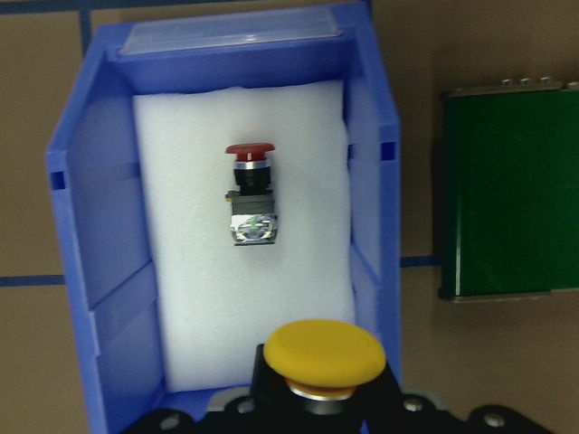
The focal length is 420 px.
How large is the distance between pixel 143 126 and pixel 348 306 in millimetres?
230

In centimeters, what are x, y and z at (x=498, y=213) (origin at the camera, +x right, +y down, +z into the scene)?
(15.5, -0.4, 31.5)

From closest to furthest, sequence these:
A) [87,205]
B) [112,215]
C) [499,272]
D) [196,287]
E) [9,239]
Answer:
[87,205]
[112,215]
[499,272]
[196,287]
[9,239]

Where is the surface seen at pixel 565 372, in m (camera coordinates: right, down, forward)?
(0.271, 0.153, 0.414)

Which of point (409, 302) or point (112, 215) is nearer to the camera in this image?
point (112, 215)

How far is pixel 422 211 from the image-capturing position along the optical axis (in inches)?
15.14

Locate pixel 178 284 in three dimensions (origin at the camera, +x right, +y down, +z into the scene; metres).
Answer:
(-0.098, 0.057, 0.363)

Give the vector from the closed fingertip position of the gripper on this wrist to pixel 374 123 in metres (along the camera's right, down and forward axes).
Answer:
(0.036, -0.114, 0.087)

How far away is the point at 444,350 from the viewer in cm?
40.9

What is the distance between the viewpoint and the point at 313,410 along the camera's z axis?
12.5 centimetres

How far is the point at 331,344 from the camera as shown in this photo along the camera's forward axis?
0.458 feet

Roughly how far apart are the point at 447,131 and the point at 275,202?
145mm

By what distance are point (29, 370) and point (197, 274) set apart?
0.680ft

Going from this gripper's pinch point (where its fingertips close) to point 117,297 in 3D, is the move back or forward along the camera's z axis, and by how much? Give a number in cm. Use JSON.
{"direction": "forward", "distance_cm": 12.9}

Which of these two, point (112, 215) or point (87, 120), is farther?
point (112, 215)

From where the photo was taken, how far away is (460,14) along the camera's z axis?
0.356 metres

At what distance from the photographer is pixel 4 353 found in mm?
406

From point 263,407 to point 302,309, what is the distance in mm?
255

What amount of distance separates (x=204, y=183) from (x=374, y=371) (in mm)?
249

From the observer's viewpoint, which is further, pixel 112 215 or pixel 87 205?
pixel 112 215

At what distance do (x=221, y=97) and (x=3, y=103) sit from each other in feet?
0.652

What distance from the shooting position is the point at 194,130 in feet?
1.122

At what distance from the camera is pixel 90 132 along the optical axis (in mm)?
271

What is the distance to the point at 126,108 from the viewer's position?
0.326 metres

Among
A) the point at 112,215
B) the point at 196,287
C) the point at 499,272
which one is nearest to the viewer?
the point at 112,215

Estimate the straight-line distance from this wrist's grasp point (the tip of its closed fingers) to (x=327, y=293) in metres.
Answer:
0.206

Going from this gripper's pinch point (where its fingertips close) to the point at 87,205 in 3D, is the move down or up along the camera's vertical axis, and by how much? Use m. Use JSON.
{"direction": "up", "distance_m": 0.066}
